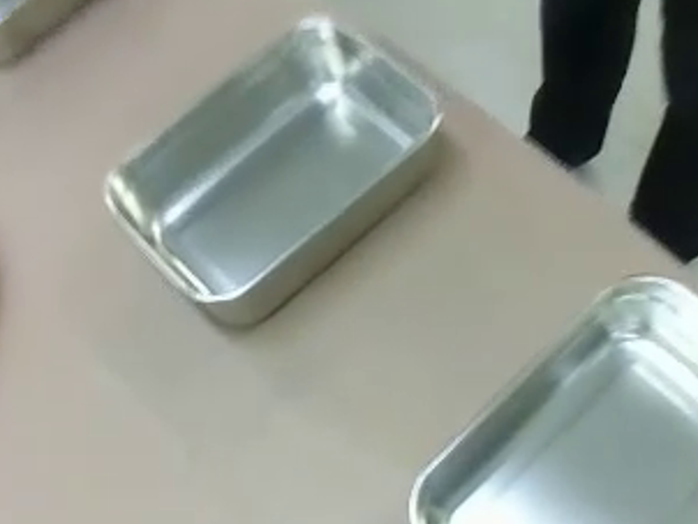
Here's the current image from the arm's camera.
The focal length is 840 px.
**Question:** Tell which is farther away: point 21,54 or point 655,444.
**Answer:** Point 21,54

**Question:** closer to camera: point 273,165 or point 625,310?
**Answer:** Point 625,310

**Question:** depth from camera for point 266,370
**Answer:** 478 mm

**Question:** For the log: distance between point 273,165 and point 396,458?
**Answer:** 213 mm

